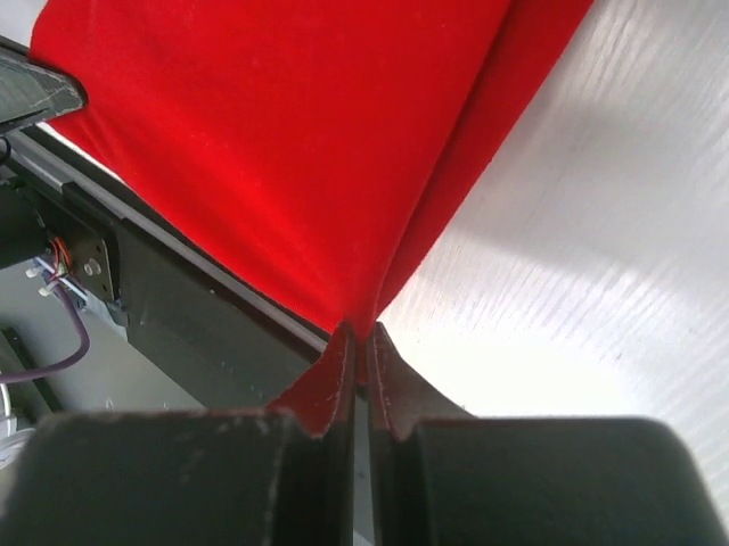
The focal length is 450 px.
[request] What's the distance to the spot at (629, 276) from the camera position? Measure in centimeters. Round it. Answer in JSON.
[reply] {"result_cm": 15}
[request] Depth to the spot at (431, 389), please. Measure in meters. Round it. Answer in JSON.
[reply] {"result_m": 0.09}
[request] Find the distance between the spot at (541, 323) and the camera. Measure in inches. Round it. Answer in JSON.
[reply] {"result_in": 7}
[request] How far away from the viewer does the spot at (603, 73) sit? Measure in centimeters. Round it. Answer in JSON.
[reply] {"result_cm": 13}
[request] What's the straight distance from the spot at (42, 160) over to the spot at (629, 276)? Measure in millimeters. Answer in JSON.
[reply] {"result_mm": 414}
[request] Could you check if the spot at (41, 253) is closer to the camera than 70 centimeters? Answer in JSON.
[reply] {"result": true}
